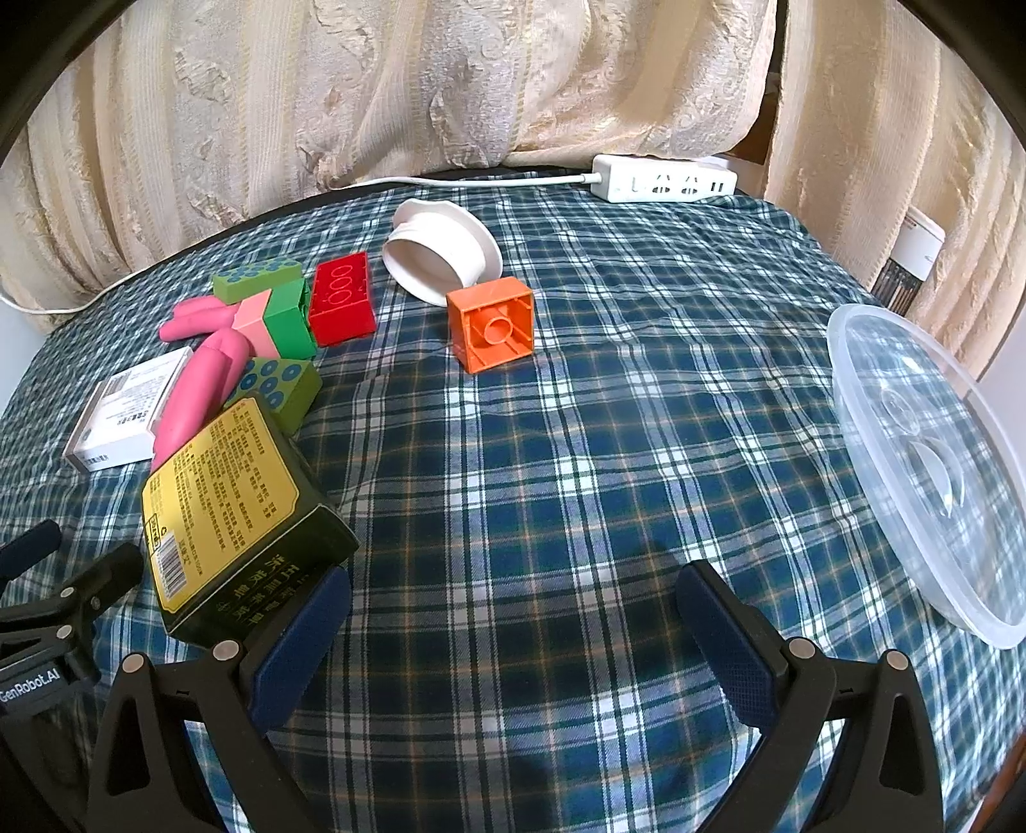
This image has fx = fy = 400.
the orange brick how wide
3.4 centimeters.

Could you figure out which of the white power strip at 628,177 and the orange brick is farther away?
The white power strip.

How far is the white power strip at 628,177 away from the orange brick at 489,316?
27.0 centimeters.

